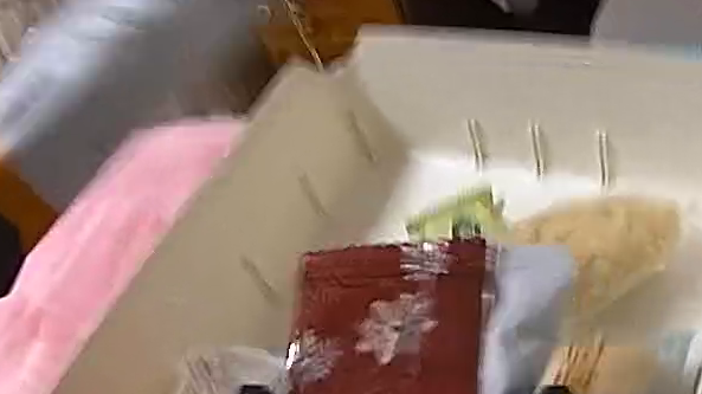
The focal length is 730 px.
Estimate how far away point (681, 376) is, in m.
0.256
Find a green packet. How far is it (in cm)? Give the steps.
Location: (469, 214)
Opposite edges: (417, 214), (502, 214)
Apparent size = 502 - 417 = 85 px
Physical size: about 4.7 cm
Depth = focal length * physical size / apparent size = 730 * 4.7 / 85 = 40.4 cm
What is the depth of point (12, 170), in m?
0.134
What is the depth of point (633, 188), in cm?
37.7
